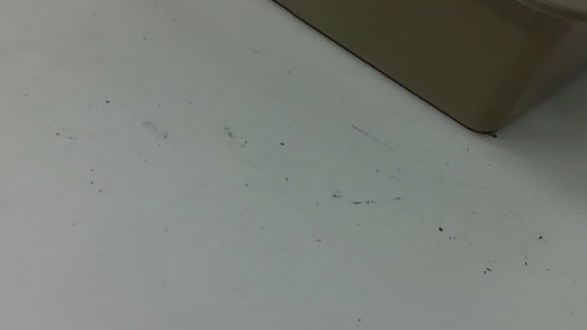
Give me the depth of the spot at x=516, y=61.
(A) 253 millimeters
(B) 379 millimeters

B

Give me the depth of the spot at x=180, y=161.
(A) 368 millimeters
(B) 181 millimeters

A

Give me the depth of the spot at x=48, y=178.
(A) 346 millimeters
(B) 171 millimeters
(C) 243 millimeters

A

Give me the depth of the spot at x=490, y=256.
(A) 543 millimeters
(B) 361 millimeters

B

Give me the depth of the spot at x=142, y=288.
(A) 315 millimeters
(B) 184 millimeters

A

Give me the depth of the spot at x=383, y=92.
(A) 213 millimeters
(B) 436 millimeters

B

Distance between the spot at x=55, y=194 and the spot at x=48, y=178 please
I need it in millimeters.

9 millimeters.

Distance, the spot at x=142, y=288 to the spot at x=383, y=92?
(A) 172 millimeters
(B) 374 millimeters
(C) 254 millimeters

A

